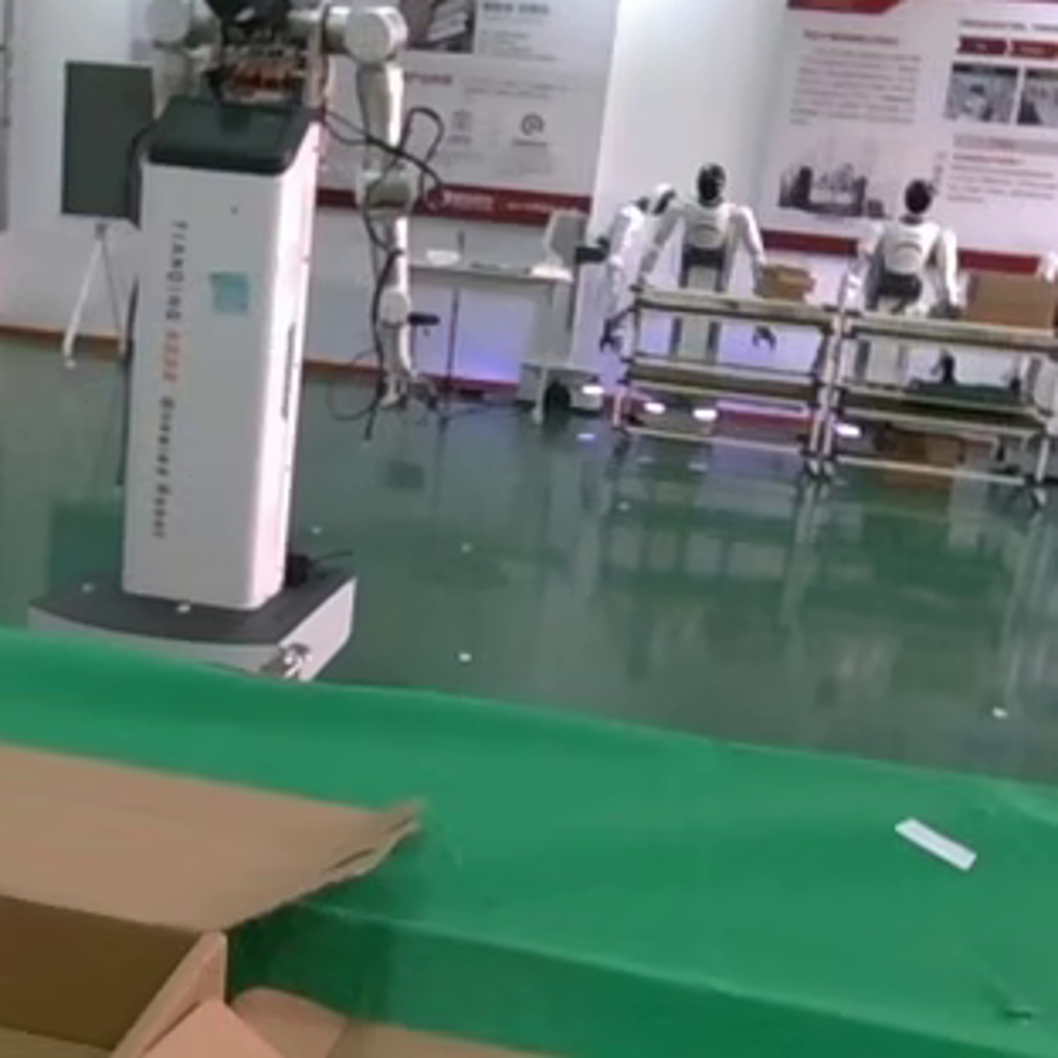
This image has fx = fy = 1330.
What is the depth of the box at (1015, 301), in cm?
532.0
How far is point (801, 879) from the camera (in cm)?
62.6
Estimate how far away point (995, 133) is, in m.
5.991
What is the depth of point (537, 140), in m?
6.339
